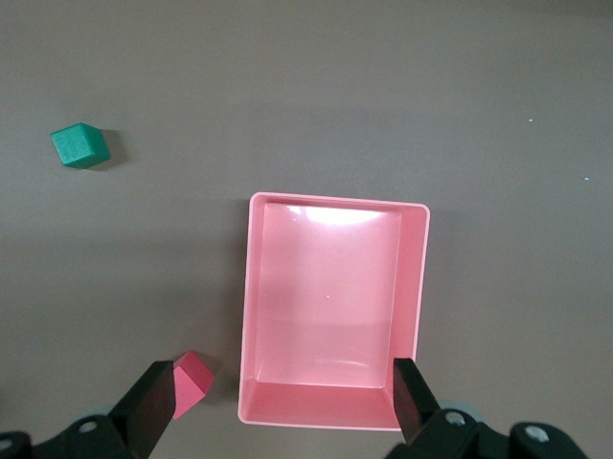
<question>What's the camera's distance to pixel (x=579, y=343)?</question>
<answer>61.4 centimetres or so.</answer>
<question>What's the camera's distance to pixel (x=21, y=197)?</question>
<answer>57.2 centimetres or so.</answer>
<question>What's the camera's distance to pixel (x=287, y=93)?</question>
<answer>57.0 centimetres or so.</answer>
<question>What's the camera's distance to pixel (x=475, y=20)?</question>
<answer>56.8 centimetres or so.</answer>
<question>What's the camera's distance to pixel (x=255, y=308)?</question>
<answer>56.4 centimetres or so.</answer>
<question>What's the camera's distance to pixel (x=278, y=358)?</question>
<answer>60.1 centimetres or so.</answer>
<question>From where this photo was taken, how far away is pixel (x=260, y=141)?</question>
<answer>About 57.5 centimetres from the camera.</answer>
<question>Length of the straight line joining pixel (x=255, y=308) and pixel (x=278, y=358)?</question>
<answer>Best guess: 10.1 centimetres.</answer>
